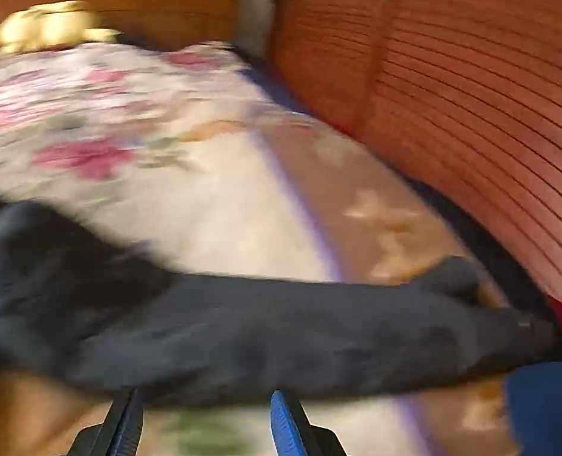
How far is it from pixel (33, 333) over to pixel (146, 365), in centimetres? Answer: 7.6
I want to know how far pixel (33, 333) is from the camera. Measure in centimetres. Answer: 18.6
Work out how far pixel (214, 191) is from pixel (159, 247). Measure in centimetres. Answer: 9.5
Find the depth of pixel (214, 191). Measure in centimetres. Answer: 38.1
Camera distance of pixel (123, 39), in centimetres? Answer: 122.5
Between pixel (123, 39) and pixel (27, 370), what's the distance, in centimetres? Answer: 139.8
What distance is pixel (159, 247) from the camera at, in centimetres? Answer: 31.2
